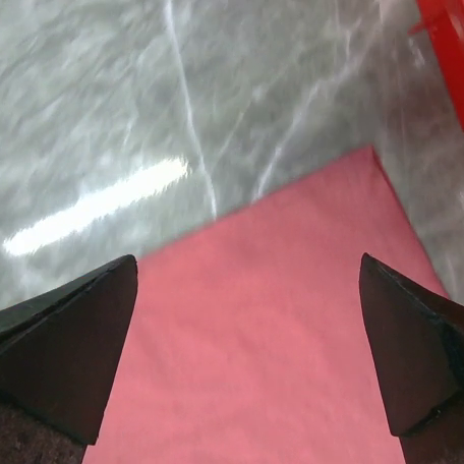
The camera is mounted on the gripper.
If the hand keeps moving straight where it points, how far until the fingertips are level with the red cloth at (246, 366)?
(A) 100 millimeters
(B) 27 millimeters
(C) 52 millimeters
(D) 14 millimeters
(D) 14 millimeters

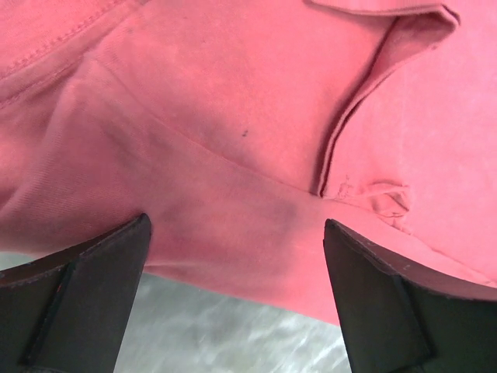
If the hand keeps moving straight where it points, how far until the fingertips are level with the cloth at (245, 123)?
(A) 40 millimeters
(B) 24 millimeters
(C) 68 millimeters
(A) 40 millimeters

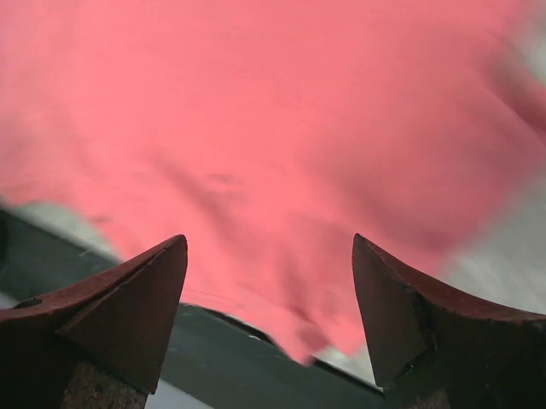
If the hand keeps moving straight where it points, how far until the fingertips are level with the red cloth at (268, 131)?
(A) 95 millimeters
(B) 191 millimeters
(A) 95 millimeters

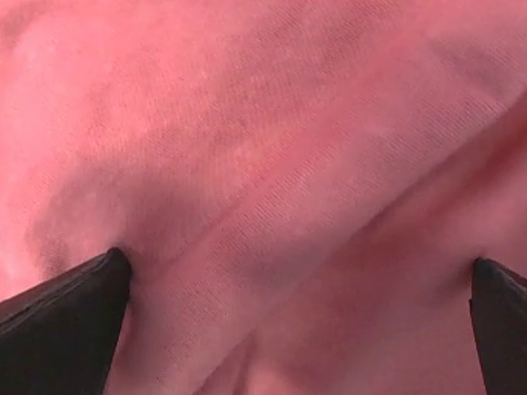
If the hand keeps moving straight where it points, how far until the fingertips are level with the cloth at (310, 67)?
(A) 30 millimeters
(B) 18 millimeters
(A) 30 millimeters

